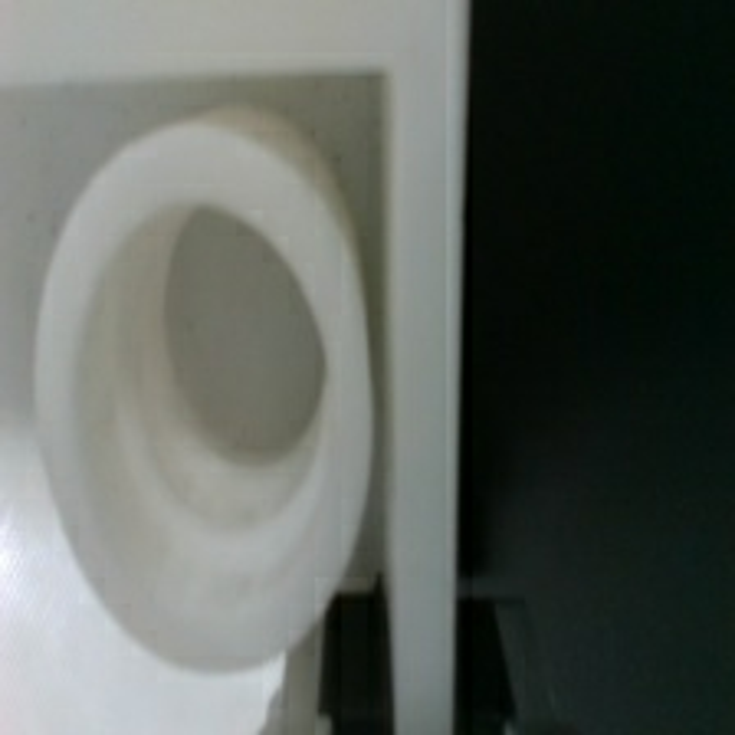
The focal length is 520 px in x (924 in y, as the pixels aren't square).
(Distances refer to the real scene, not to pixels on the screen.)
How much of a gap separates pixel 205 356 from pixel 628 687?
0.081 meters

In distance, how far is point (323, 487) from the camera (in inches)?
2.10

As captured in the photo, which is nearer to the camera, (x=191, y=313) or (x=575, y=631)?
(x=191, y=313)

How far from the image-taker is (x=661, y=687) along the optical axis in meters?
0.096

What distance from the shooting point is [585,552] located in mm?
90

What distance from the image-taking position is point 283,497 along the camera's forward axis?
6.6 centimetres

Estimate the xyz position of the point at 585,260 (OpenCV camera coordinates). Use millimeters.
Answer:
(33, -9, 81)

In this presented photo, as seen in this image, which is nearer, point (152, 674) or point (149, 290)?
point (149, 290)

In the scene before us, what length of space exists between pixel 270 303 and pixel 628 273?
0.055 meters

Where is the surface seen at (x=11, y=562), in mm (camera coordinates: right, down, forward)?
(-57, 18, 82)

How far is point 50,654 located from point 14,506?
1.5 cm

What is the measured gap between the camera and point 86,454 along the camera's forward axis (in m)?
0.053

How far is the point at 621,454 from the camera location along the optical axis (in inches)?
3.42

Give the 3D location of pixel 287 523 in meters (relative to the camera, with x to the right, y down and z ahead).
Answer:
(-0.010, 0.011, 0.061)

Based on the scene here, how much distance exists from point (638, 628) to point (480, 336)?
0.044 m

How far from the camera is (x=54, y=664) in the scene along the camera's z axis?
0.084 metres

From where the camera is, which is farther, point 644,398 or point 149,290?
point 644,398

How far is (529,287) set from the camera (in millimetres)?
81

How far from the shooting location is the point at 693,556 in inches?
3.58
